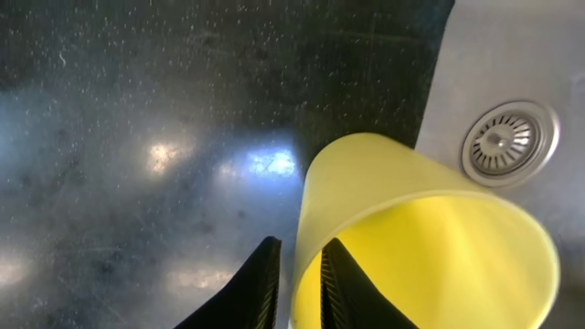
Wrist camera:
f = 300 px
Depth comparison between the spot at pixel column 203, row 308 and the spot at pixel column 398, row 114: which is farther? Tell me briefly.
Answer:
The spot at pixel column 398, row 114.
Taking depth into account, what's the distance between the spot at pixel column 398, row 114 and the yellow cup @ column 412, row 228? (Unit: inches) Round it. Answer in a sentence.
Answer:
It's about 2 in.
How long would a straight line from the spot at pixel column 203, row 308 to the spot at pixel column 274, row 16 be? (Unit: inches) Round it. Answer in a sentence.
Answer:
It's about 5 in.
Tell me how far into the scene the yellow cup @ column 412, row 228 sits, measured from the camera. (Unit: inches) Round it. Answer in a sentence.
Answer:
It's about 5 in away.
What distance is the spot at pixel column 313, row 47 from the camera at? (Unit: inches) Round it. Tell me briefly.
Answer:
About 5 in.
Estimate the camera's range to the spot at pixel column 545, row 100. (Unit: inches) Round it. Tell me briefly.
Answer:
Close to 6 in.
What distance separates the spot at pixel column 473, row 41 from the camera? (Unit: inches) Round it. Answer in a sentence.
Answer:
I'd say 6 in.
